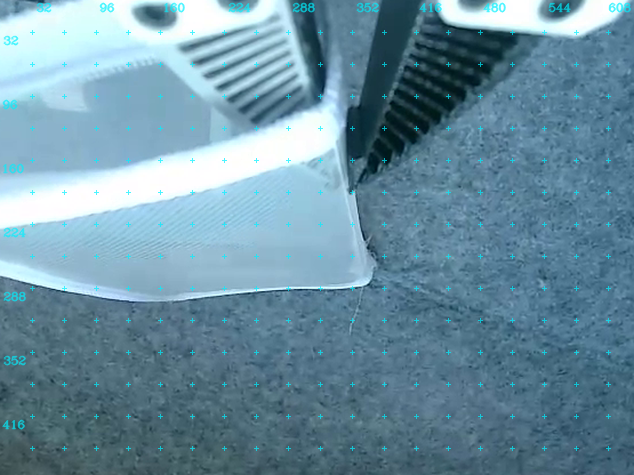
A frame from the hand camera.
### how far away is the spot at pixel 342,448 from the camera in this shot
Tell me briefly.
Estimated at 32.2 cm.

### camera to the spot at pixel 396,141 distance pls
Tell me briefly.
11.6 cm from the camera.

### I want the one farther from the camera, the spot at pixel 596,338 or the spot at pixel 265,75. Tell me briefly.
The spot at pixel 596,338 is the farther one.

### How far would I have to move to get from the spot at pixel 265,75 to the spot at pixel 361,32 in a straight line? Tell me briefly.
approx 18.1 cm

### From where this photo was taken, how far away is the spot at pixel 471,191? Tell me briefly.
The spot at pixel 471,191 sits about 27.8 cm away.

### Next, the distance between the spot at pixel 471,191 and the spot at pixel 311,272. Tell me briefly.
The distance is about 9.7 cm.

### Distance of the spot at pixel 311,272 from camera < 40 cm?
yes

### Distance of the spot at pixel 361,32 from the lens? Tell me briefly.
Roughly 26.1 cm from the viewpoint.

